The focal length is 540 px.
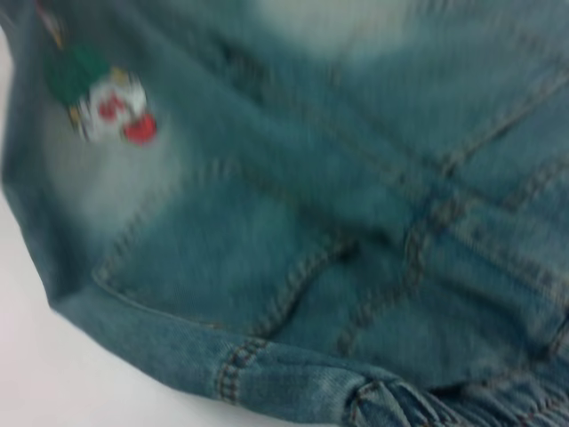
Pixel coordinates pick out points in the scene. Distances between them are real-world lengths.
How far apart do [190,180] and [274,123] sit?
6.8cm

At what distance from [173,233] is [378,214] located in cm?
13.0

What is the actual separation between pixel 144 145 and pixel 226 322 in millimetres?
160

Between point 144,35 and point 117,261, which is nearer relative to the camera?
point 117,261

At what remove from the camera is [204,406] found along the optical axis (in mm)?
274

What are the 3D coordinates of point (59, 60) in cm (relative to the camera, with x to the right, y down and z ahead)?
(-20.0, -13.3, 46.9)

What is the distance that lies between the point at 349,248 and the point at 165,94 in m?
0.200

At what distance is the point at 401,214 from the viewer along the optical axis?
298 mm

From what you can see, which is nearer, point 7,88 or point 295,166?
point 295,166

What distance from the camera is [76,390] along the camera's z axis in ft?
0.994

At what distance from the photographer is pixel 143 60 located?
434mm

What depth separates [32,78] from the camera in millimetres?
462

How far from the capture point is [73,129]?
42.2cm

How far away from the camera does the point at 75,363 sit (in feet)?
1.021

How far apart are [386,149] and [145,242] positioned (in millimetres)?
162

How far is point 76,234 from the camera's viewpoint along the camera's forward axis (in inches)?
14.40

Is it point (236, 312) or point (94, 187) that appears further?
point (94, 187)

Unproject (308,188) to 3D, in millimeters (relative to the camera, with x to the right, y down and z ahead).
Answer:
(11, -16, 326)

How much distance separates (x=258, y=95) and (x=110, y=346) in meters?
0.192

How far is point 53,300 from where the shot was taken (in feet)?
1.111

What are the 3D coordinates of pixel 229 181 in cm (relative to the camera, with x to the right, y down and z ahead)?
(-4.0, -2.2, 35.1)
